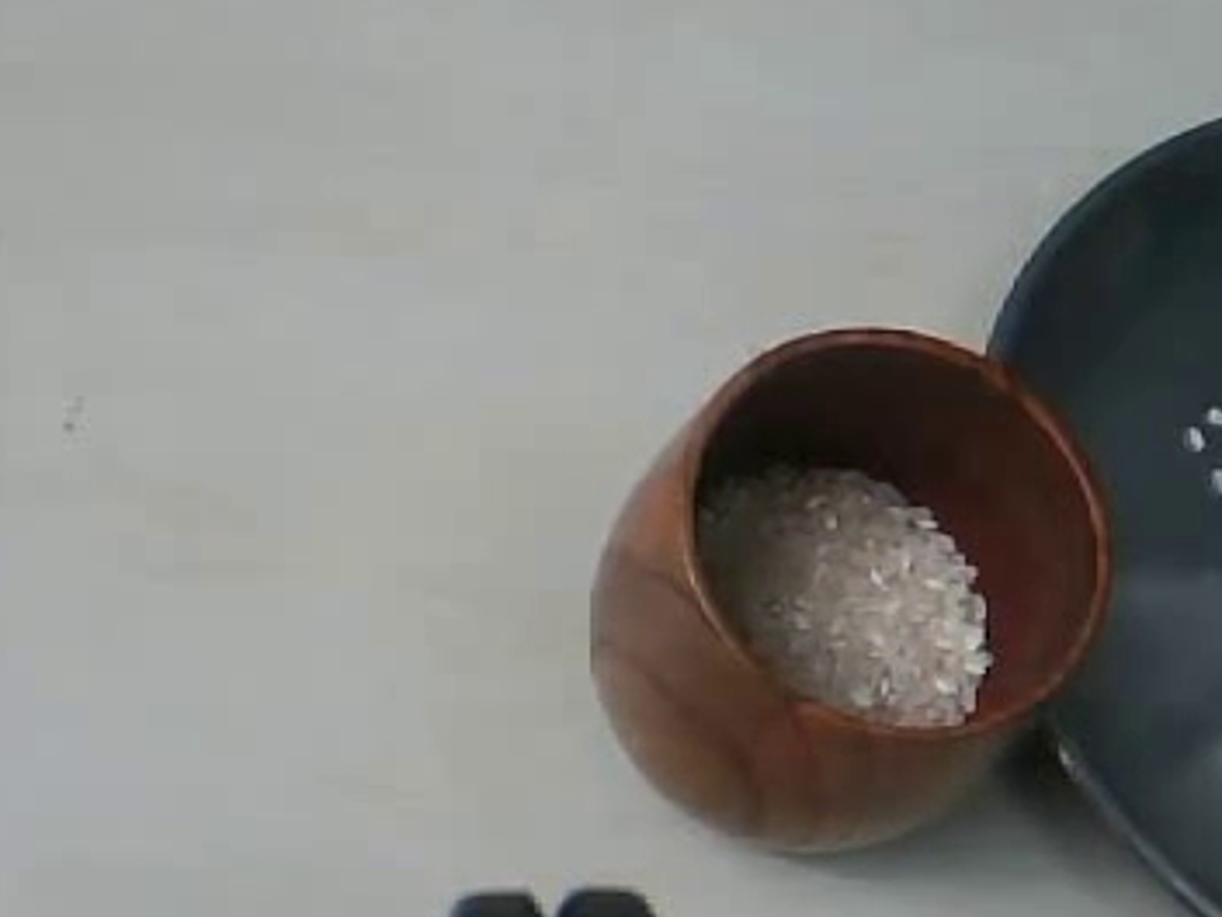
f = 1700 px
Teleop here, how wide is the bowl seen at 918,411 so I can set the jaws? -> I'd say 0.086m.
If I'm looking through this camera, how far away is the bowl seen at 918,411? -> Around 0.280m.
